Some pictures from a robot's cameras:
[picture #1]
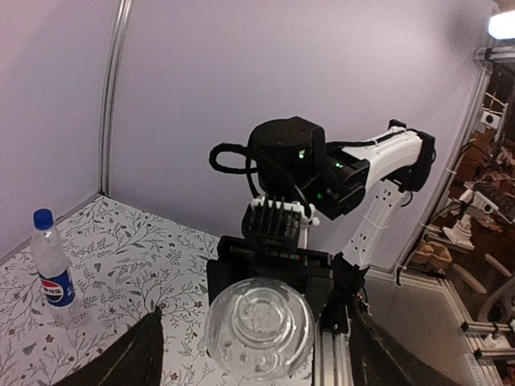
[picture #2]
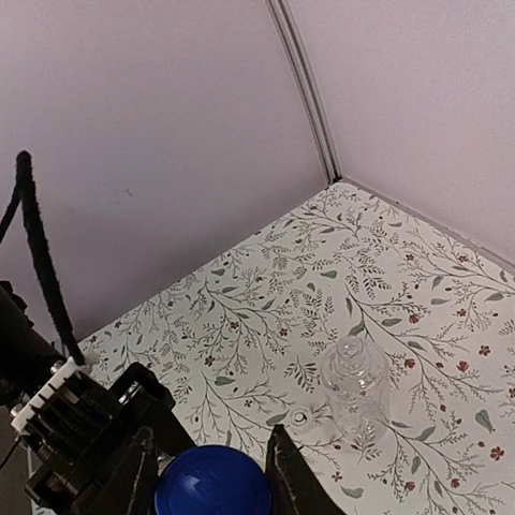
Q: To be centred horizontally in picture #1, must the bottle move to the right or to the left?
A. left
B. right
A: B.
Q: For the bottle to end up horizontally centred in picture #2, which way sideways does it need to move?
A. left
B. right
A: A.
